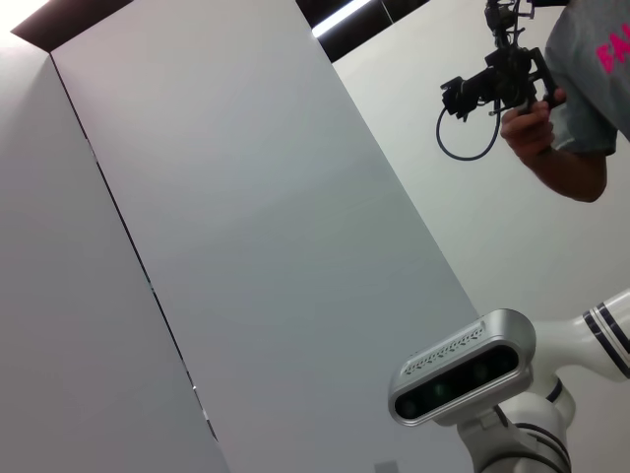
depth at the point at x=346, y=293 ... 83.5cm
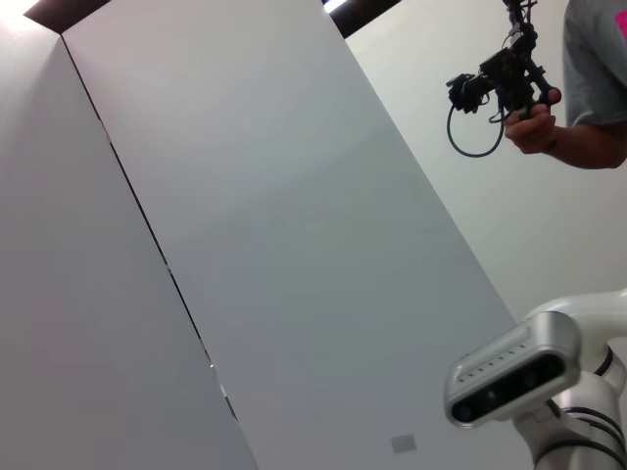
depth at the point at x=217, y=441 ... 79.4cm
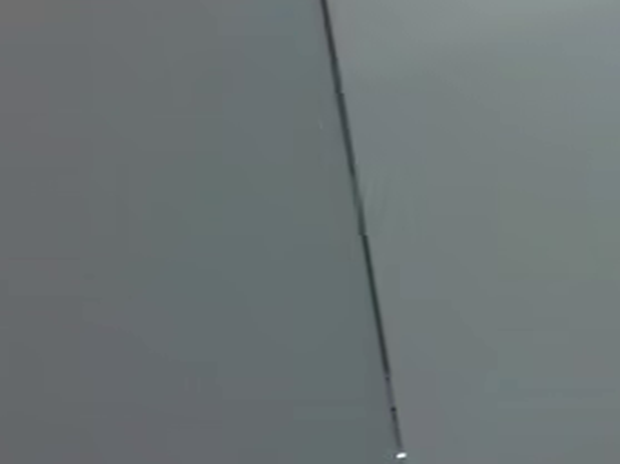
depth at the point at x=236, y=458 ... 80.1cm
